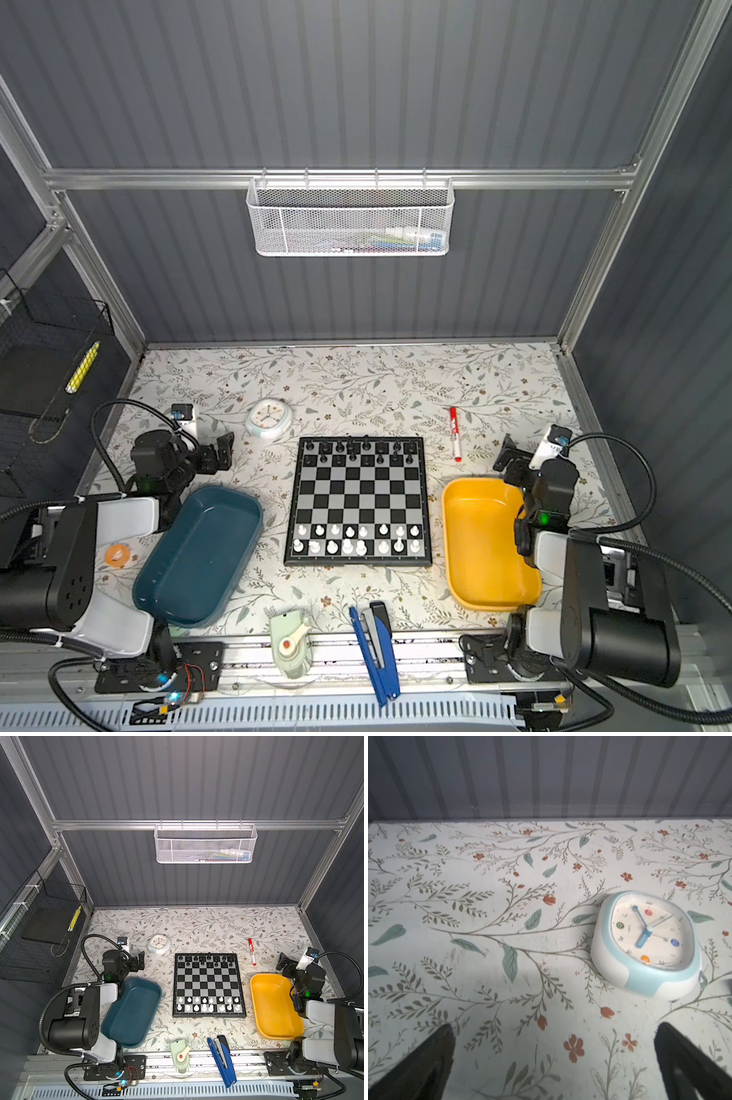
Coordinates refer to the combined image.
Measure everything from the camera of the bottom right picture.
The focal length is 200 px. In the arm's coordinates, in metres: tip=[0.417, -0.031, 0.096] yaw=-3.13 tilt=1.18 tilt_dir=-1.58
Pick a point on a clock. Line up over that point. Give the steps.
Clock: pixel (647, 941)
Where the gripper would land: (550, 1064)
Error right in the picture ≈ 0.090 m
Error up in the picture ≈ 0.085 m
Picture right, in the arm's axes = (cos(yaw), sin(yaw)) = (cos(-3.13), sin(-3.13)) = (-1.000, -0.012)
Picture up, in the arm's axes = (-sin(yaw), cos(yaw)) = (0.012, -1.000)
Move = error right × picture right + error up × picture up = 0.090 × (-1.000, -0.012) + 0.085 × (0.012, -1.000) = (-0.089, -0.086) m
New position = tip + move = (0.417, -0.031) + (-0.089, -0.086) = (0.328, -0.117) m
Length of the move = √((-0.089)² + (-0.086)²) = 0.124 m
Lined up already (within 0.02 m)? 0.124 ≥ 0.02, so no
